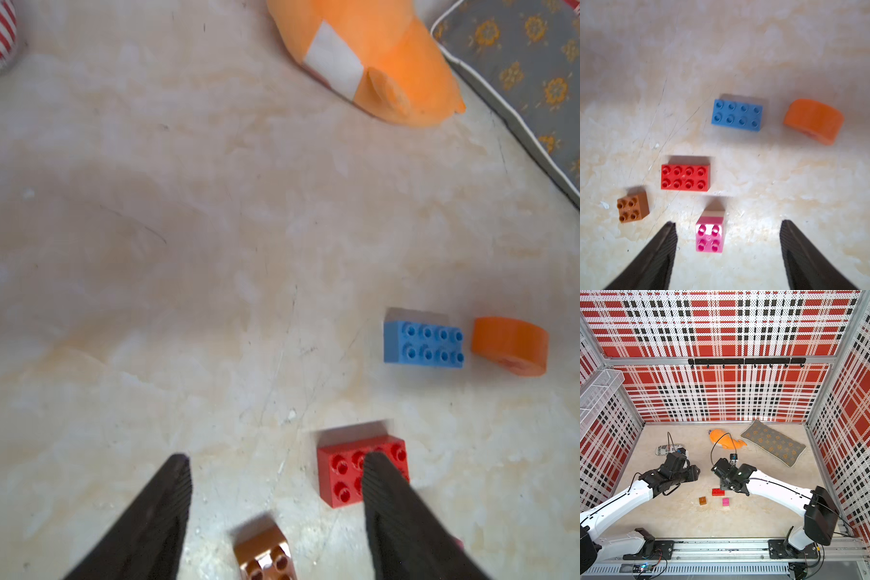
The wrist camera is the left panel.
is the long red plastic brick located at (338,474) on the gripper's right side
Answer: yes
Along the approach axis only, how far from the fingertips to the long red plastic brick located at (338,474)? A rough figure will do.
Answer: 3 in
